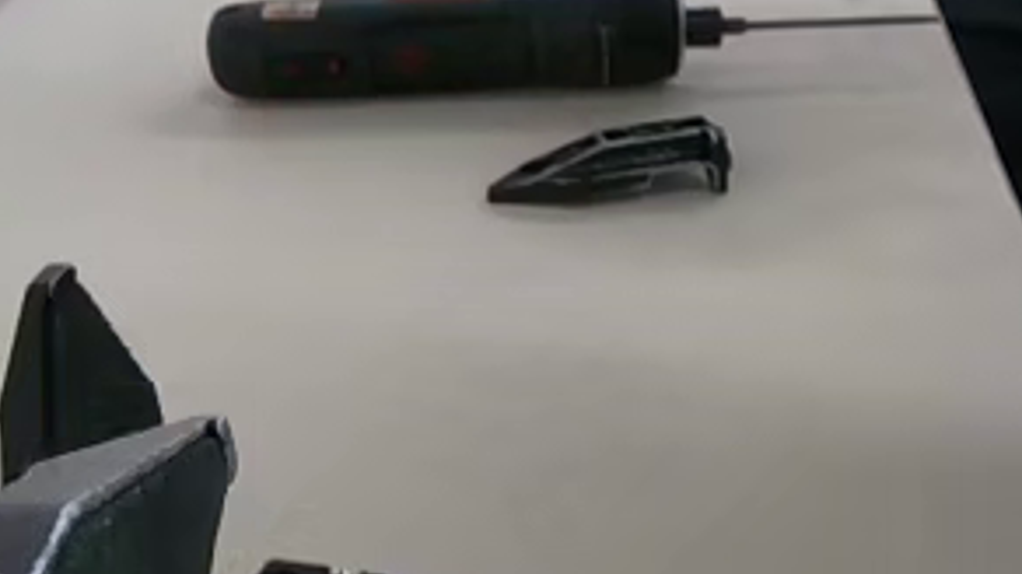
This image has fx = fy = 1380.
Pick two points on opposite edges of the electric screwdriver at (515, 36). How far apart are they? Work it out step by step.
Physical size ≈ 29.3 cm
Edges: (208, 48), (931, 20)
Size in the image = √((931 - 208)² + (48 - 20)²) = 724 px
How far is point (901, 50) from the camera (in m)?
0.541
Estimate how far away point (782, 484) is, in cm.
34.0
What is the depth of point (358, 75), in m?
0.503
